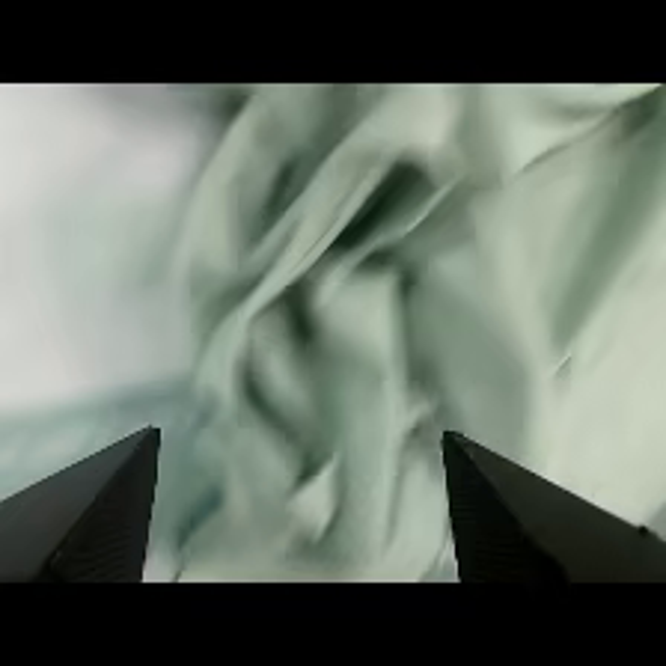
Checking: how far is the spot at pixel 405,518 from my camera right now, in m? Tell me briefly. The camera is 0.366 m from the spot at pixel 405,518.
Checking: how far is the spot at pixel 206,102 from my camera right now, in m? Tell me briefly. The camera is 0.266 m from the spot at pixel 206,102.
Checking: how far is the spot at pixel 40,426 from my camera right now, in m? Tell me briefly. The camera is 0.259 m from the spot at pixel 40,426.
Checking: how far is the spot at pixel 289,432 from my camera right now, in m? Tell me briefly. The camera is 0.315 m from the spot at pixel 289,432.
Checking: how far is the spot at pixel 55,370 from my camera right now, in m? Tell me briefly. The camera is 0.256 m from the spot at pixel 55,370.
